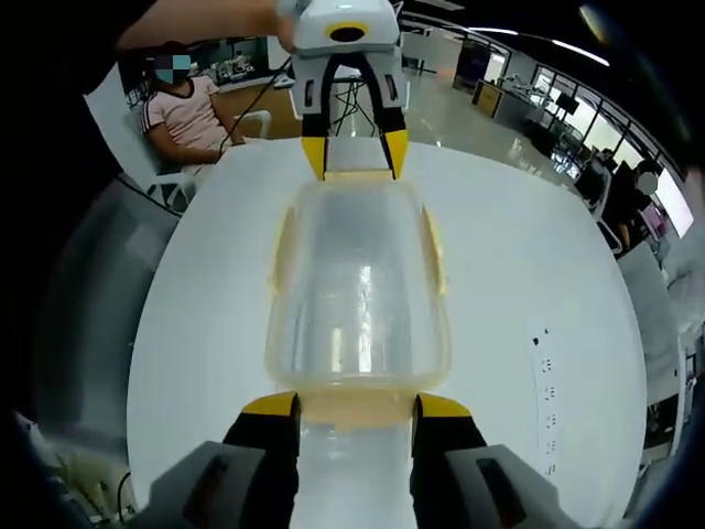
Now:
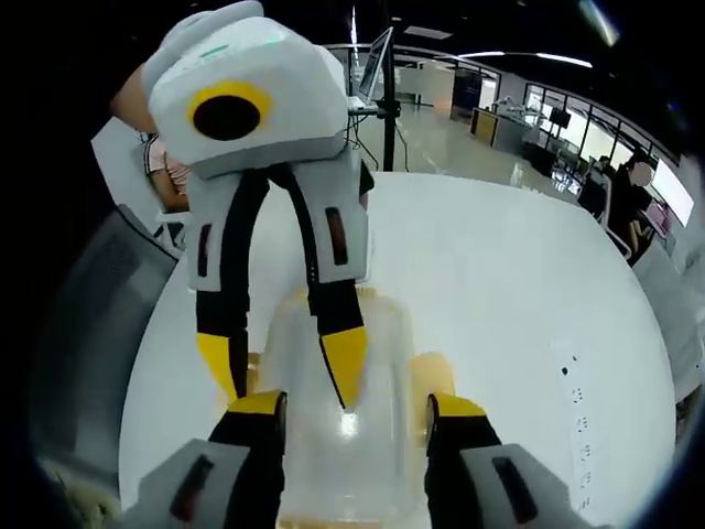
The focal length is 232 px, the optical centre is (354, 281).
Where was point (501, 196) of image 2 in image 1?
[496, 173]
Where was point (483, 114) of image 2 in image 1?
[487, 86]
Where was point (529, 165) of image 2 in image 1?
[529, 142]
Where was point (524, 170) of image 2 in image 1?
[523, 146]
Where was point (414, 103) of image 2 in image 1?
[417, 68]
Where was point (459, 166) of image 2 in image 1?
[457, 135]
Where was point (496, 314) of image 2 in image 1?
[480, 283]
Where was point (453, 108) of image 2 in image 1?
[456, 77]
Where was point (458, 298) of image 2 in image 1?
[447, 265]
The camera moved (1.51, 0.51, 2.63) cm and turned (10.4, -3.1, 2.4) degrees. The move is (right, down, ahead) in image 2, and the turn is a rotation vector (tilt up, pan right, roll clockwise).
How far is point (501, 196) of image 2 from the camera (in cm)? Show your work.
Match in image 1: (496, 173)
Lens distortion: too large to triangulate
Depth ≈ 46.5 cm
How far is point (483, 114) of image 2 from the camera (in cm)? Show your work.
Match in image 1: (487, 86)
Lens distortion: too large to triangulate
Depth ≈ 330.9 cm
